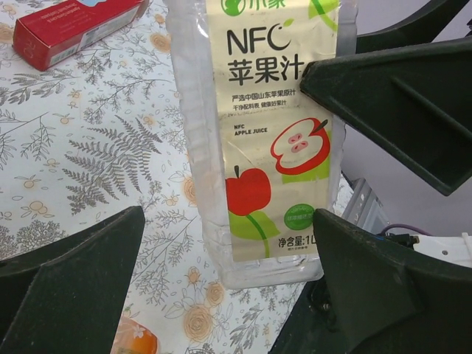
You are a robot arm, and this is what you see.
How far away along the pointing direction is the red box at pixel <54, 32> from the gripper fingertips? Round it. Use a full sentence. Moving straight along its axis, the tool tip reaches the level of the red box at pixel <54, 32> after 25 centimetres.
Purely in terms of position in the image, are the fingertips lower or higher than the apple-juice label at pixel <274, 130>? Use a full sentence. The fingertips are lower in the image.
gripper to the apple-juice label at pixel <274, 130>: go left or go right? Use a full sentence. For alignment with the apple-juice label at pixel <274, 130>, the direction of travel is right.
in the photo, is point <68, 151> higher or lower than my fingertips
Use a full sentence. In the photo, point <68, 151> appears higher than the fingertips.
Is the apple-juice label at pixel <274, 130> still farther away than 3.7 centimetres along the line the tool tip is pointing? No
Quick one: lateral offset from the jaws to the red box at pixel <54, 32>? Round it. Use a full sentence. The side-to-side move that centers the gripper on the red box at pixel <54, 32> is 20 centimetres left.
